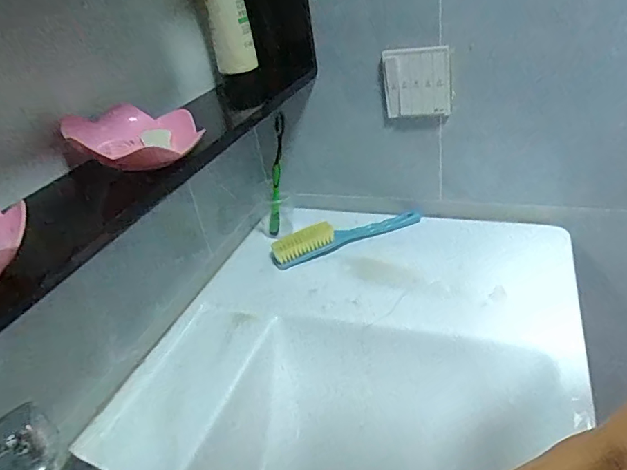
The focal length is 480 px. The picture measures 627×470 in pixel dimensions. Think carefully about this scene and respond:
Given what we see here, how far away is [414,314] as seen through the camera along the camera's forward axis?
56.9 centimetres

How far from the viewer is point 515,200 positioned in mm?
667

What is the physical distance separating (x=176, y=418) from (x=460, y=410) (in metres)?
0.306

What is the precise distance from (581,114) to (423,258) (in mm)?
277

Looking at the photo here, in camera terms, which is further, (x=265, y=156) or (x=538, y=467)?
(x=265, y=156)

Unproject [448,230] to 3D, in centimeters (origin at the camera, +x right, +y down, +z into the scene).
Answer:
(20.2, -0.7, 69.7)

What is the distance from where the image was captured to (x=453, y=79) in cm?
60.9

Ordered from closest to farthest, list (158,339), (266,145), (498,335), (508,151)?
(498,335)
(158,339)
(508,151)
(266,145)

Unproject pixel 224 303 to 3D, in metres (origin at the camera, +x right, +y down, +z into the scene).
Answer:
(-0.115, 0.090, 0.634)

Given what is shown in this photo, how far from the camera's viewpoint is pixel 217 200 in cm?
70.8

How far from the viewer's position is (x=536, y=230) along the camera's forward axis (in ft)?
2.154

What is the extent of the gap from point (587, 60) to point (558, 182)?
0.160m

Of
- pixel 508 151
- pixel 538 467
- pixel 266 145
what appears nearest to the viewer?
pixel 538 467

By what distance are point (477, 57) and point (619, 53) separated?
0.165 metres

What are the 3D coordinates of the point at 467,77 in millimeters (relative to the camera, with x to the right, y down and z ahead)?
(200, -203, 605)

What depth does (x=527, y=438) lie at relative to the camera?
492 mm

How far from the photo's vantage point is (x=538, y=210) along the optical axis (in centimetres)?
66.5

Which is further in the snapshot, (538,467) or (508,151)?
(508,151)

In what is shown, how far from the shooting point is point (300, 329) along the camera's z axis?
583 mm

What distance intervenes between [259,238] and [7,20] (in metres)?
0.438

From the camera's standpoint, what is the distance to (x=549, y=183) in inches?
25.29

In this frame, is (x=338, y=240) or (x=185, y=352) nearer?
(x=185, y=352)

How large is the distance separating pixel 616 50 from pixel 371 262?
0.401 meters
